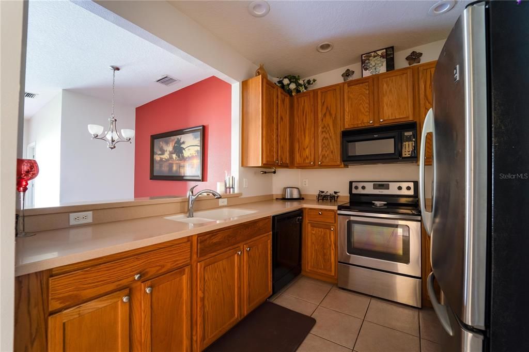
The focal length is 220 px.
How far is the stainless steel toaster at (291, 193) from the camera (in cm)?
298.8
